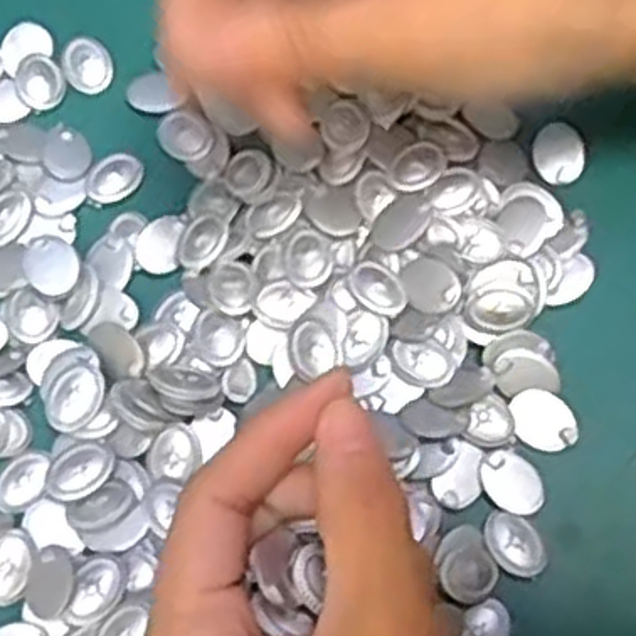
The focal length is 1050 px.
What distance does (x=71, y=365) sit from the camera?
29.5cm

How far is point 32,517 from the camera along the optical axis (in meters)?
0.290

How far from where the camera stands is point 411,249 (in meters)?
0.302

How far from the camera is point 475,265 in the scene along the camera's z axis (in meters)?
0.300

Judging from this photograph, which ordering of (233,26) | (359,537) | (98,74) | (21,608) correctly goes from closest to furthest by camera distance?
(359,537) → (233,26) → (21,608) → (98,74)

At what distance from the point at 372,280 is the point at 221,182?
57mm

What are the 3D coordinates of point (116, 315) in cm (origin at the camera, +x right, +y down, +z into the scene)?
(-5.8, -0.1, 30.4)

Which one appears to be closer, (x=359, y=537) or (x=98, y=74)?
(x=359, y=537)

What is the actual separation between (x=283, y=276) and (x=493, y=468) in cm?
8.0

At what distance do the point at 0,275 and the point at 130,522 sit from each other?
0.083 m

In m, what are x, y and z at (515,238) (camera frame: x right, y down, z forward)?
(0.057, -0.023, 0.304)

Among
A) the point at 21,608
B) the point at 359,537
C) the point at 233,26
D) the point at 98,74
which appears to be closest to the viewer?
the point at 359,537

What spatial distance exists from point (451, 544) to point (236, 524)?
0.265 feet

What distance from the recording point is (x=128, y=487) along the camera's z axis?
28.8 centimetres

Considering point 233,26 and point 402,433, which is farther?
point 402,433

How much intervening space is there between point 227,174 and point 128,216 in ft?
0.105

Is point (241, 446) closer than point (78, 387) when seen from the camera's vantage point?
Yes

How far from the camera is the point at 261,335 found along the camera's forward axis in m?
0.302

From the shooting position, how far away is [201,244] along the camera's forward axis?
305mm

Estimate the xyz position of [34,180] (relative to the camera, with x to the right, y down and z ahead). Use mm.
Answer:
(-85, -41, 318)

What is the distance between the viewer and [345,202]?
1.017 ft

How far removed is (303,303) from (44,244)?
77 mm

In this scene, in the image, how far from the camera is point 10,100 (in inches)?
12.93
